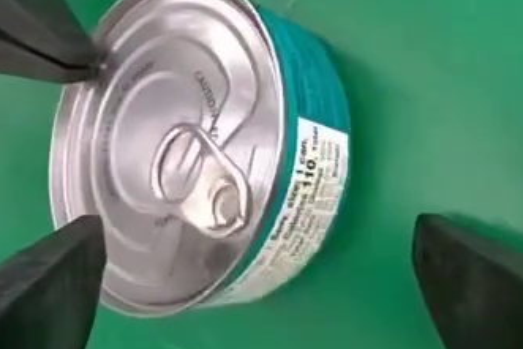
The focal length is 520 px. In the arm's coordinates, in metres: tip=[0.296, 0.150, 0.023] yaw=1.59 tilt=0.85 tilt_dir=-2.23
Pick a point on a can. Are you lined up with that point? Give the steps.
Can: pixel (201, 152)
Where the gripper would land if lowered vertically: (278, 243)
Offset right in the picture: about -0.018 m
Offset up in the picture: about 0.020 m
Picture right, in the arm's axes = (cos(yaw), sin(yaw)) = (cos(1.59), sin(1.59)) = (-0.019, 1.000)
Picture up, in the arm's axes = (-sin(yaw), cos(yaw)) = (-1.000, -0.019)
Move = offset right * picture right + offset up * picture up = -0.018 * (-0.019, 1.000) + 0.020 * (-1.000, -0.019) = (-0.020, -0.018) m
Target = tip + move = (0.296, 0.150) + (-0.020, -0.018) = (0.276, 0.132) m
Distance to move = sqrt((-0.020)^2 + (-0.018)^2) = 0.027 m
Lined up (within 0.02 m)? 0.027 >= 0.02, so no
